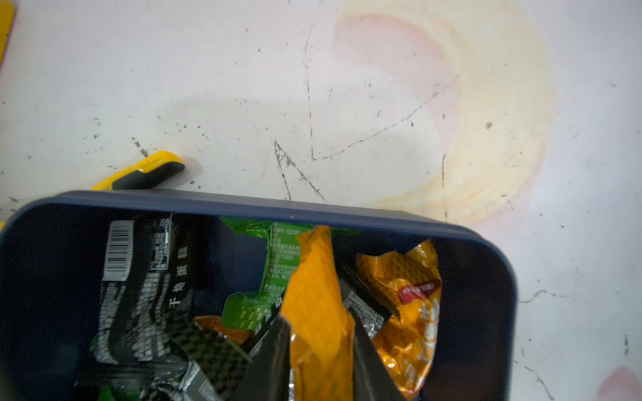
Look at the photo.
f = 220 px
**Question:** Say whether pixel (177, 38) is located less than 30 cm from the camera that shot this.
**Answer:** yep

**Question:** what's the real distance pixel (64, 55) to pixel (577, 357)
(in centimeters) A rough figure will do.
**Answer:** About 36 cm.

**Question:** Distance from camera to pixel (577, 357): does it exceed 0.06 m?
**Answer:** yep

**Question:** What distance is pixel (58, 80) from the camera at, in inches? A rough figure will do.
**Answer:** Somewhere near 5 in.

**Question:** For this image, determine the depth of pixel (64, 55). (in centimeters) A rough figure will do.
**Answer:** Roughly 13 cm from the viewpoint.

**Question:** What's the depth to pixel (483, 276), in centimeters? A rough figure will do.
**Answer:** It's about 9 cm away.

